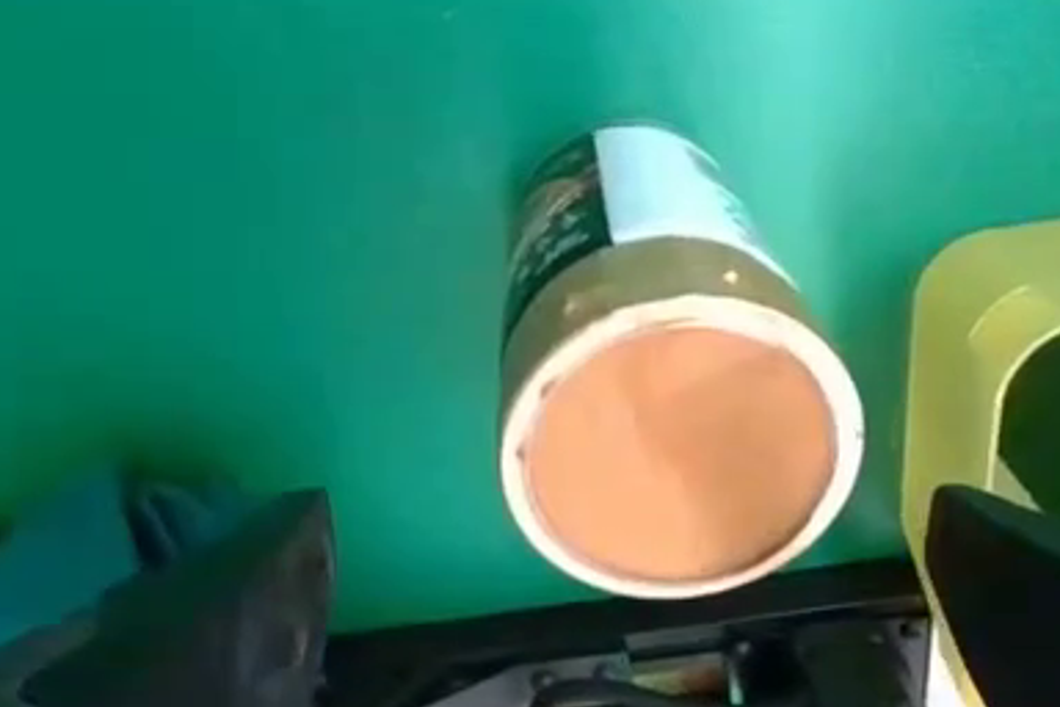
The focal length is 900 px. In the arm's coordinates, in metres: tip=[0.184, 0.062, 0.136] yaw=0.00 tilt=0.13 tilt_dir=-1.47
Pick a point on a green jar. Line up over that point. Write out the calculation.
Green jar: pixel (672, 371)
Where the gripper would land: (624, 384)
Offset right in the image ≈ 0.008 m
Offset up in the image ≈ 0.001 m
Image right, in the arm's axes = (cos(yaw), sin(yaw)) = (cos(0.00), sin(0.00)) = (1.000, 0.000)
Image up, in the arm's axes = (-sin(yaw), cos(yaw)) = (0.000, 1.000)
Move = offset right × image right + offset up × image up = 0.008 × (1.000, 0.000) + 0.001 × (0.000, 1.000) = (0.008, 0.001) m
Goal = tip + move = (0.184, 0.062) + (0.008, 0.001) = (0.192, 0.063) m
Length of the move = √(0.008² + 0.001²) = 0.008 m
Lined up before moving (within 0.02 m)? 0.008 < 0.02, so yes
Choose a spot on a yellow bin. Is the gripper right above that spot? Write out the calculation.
Yellow bin: pixel (989, 288)
Where the gripper would land: (624, 384)
Offset right in the image ≈ 0.097 m
Offset up in the image ≈ -0.018 m (measured parallel to the ground, though from here the point appears above the landing spot)
Image right, in the arm's axes = (cos(yaw), sin(yaw)) = (cos(0.00), sin(0.00)) = (1.000, 0.000)
Image up, in the arm's axes = (-sin(yaw), cos(yaw)) = (0.000, 1.000)
Move = offset right × image right + offset up × image up = 0.097 × (1.000, 0.000) + (-0.018) × (0.000, 1.000) = (0.097, -0.018) m
Goal = tip + move = (0.184, 0.062) + (0.097, -0.018) = (0.281, 0.044) m
Length of the move = √(0.097² + (-0.018)²) = 0.099 m
Lined up (within 0.02 m)? 0.099 ≥ 0.02, so no
